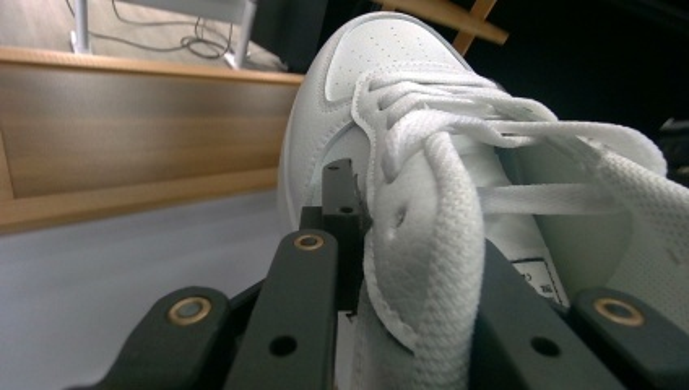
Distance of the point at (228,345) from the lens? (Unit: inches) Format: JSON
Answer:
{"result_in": 2.4}
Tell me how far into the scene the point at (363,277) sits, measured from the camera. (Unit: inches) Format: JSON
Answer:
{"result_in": 3.5}
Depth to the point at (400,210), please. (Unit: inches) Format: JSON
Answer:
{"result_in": 3.2}
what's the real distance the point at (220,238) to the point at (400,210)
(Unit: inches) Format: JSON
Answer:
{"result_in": 8.7}
